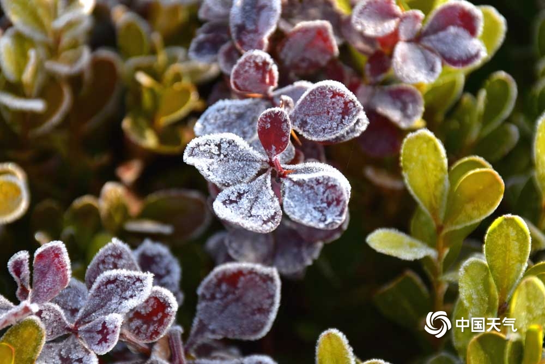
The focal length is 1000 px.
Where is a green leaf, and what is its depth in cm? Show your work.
Pixel: (425, 172)
Edges: (417, 131), (437, 222)
Span in pixels = √((437 - 417)² + (222 - 131)²) = 93 px
Actual span ≈ 1.9 cm
Depth = focal length × actual span / span in pixels = 1000 × 1.9 / 93 = 20.4 cm
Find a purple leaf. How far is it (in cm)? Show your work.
Pixel: (236, 303)
Edges: (187, 342), (278, 275)
Span in pixels = √((278 - 187)² + (342 - 275)²) = 113 px
Actual span ≈ 2.4 cm
Depth = focal length × actual span / span in pixels = 1000 × 2.4 / 113 = 21.2 cm
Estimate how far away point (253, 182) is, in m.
0.191
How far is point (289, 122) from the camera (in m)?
0.192
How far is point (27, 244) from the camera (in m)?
0.248
